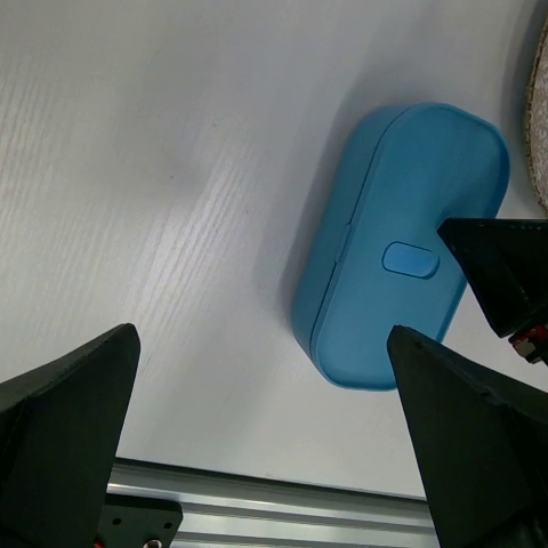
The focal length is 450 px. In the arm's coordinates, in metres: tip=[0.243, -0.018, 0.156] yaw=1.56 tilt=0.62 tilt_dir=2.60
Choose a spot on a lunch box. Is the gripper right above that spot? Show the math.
Lunch box: at (362, 228)
Spot straight below the gripper: (189, 233)
Offset right in the image ≈ 0.095 m
Offset up in the image ≈ 0.008 m
Image right, in the arm's axes = (cos(yaw), sin(yaw)) = (cos(1.56), sin(1.56)) = (0.011, 1.000)
Image up, in the arm's axes = (-sin(yaw), cos(yaw)) = (-1.000, 0.011)
Move = offset right × image right + offset up × image up = 0.095 × (0.011, 1.000) + 0.008 × (-1.000, 0.011) = (-0.007, 0.095) m
Goal = tip + move = (0.243, -0.018) + (-0.007, 0.095) = (0.236, 0.077) m
Length of the move = √((-0.007)² + 0.095²) = 0.095 m
Lined up (within 0.02 m)? 0.095 ≥ 0.02, so no
